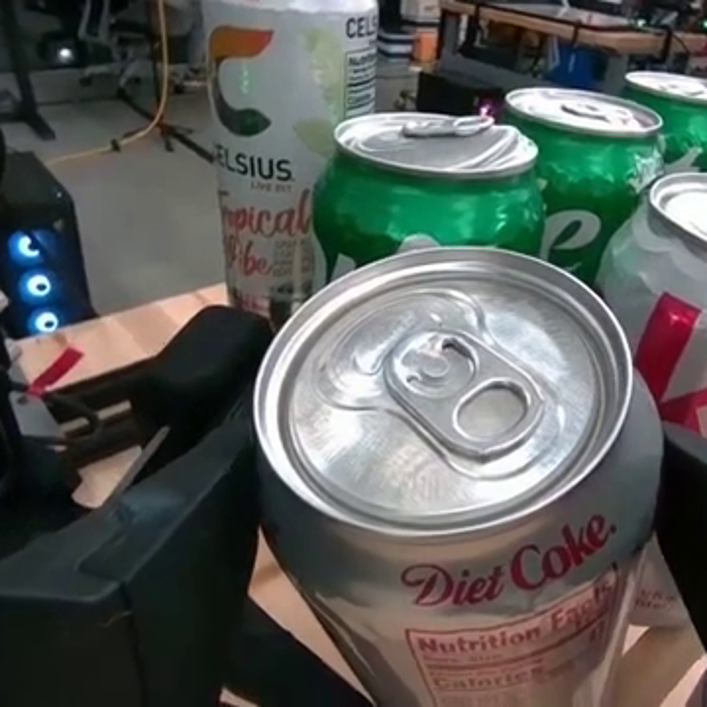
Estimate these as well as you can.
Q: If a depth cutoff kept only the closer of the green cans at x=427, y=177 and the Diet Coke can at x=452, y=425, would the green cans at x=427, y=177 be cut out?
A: yes
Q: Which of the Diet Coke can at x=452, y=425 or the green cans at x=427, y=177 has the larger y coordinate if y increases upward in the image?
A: the green cans
